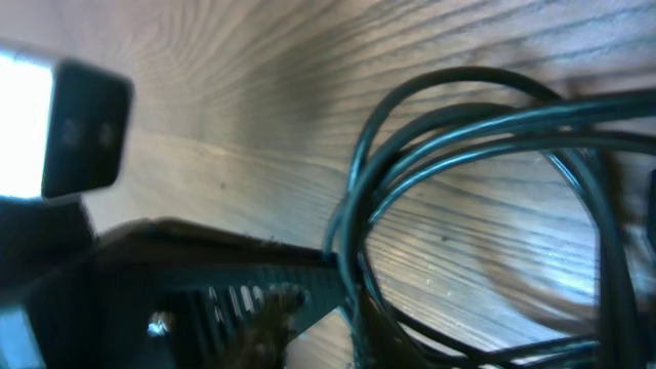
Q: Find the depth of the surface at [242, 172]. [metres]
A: Roughly 0.305 m from the viewpoint.
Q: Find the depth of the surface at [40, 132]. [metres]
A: Roughly 0.094 m from the viewpoint.
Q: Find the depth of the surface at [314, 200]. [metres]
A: Roughly 0.237 m from the viewpoint.
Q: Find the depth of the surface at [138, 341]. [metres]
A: Roughly 0.103 m from the viewpoint.
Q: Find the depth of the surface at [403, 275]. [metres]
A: Roughly 0.198 m from the viewpoint.
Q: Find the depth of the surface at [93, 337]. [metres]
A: Roughly 0.095 m from the viewpoint.
